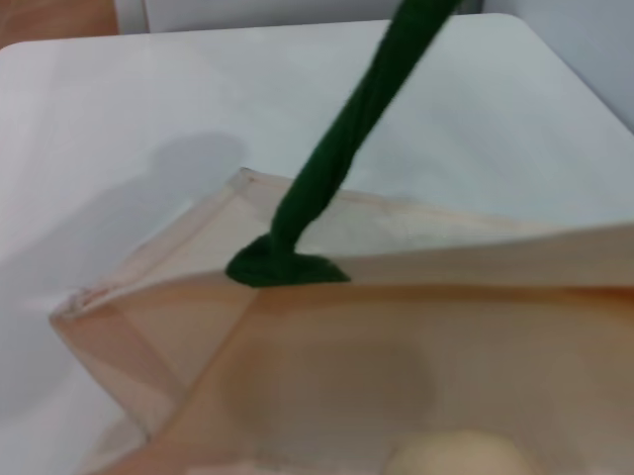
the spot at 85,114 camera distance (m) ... 0.57
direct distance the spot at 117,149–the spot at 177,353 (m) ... 0.23
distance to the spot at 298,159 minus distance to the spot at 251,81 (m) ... -0.09
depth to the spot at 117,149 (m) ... 0.53
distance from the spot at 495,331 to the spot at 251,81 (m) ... 0.36
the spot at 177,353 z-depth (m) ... 0.38
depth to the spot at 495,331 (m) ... 0.39
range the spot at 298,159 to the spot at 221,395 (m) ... 0.24
